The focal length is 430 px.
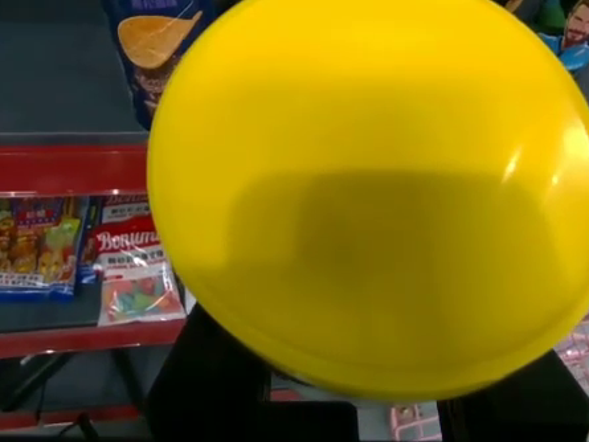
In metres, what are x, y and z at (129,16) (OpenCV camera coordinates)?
(-0.093, -0.116, 0.250)

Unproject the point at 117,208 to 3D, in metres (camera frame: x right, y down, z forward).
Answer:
(-0.299, -0.020, 0.753)

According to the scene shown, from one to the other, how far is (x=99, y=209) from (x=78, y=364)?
476 mm

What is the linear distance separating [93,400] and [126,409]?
0.08 metres

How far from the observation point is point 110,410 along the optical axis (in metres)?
1.00

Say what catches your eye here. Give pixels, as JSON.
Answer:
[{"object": "yellow-lidded can", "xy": [379, 175]}]

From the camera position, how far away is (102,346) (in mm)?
704

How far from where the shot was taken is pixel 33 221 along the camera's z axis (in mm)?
720

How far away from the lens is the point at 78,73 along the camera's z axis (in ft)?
1.22

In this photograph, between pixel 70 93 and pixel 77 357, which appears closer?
pixel 70 93

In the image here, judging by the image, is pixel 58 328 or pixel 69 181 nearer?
pixel 69 181

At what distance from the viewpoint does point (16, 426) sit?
96.8 cm

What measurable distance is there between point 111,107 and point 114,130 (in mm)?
25

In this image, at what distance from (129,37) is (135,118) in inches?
3.72

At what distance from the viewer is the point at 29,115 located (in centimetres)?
34.3

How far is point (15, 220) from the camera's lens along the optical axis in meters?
0.72

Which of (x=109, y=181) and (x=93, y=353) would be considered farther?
(x=93, y=353)

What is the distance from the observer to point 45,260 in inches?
27.39
